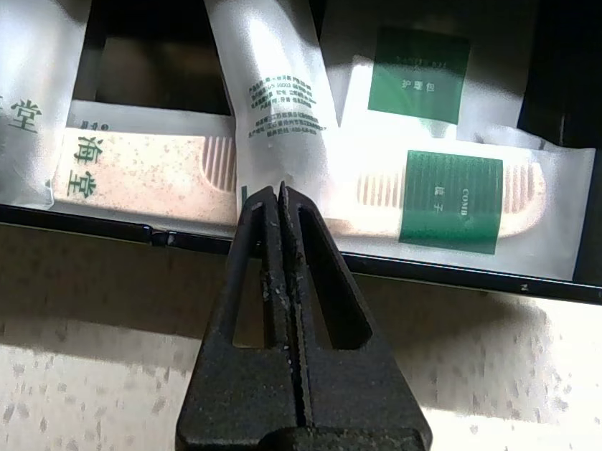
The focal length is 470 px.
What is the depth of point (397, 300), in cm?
16.1
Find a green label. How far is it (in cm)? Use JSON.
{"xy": [454, 183], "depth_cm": 13.9}
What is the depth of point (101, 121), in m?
0.152
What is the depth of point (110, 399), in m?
0.158
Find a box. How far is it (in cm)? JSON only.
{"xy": [600, 97], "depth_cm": 13.7}
